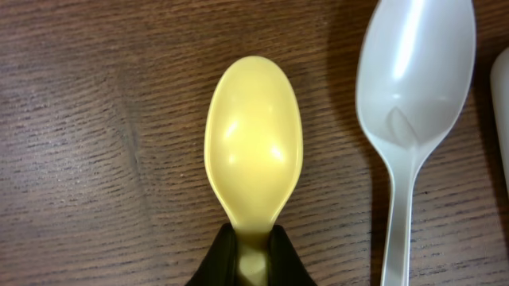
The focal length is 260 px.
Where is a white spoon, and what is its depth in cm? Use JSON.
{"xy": [417, 54], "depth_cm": 8.4}
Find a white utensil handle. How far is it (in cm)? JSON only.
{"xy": [396, 257], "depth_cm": 10.2}
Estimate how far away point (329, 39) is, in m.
0.095
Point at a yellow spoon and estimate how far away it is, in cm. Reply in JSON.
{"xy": [253, 130], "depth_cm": 8.3}
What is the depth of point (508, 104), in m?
0.092
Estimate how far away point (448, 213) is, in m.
0.102
